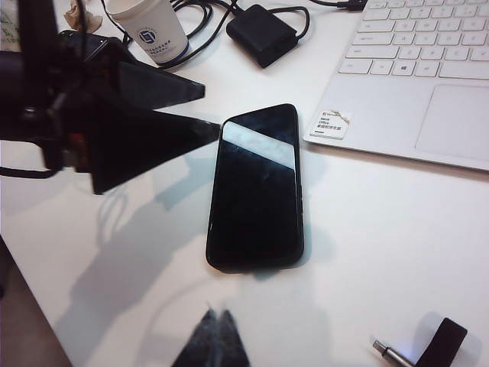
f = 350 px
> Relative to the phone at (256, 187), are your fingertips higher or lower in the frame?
The fingertips are lower in the frame.
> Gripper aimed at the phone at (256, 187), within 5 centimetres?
No.
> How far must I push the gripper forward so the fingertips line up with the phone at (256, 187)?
19.2 centimetres in the pointing direction.
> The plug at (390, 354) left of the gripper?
No.
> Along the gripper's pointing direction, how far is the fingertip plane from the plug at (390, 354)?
Roughly 6.2 centimetres.
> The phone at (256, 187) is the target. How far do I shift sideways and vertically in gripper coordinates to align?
Move the gripper 1.1 centimetres to the right and 7.9 centimetres down.
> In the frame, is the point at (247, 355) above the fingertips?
No.
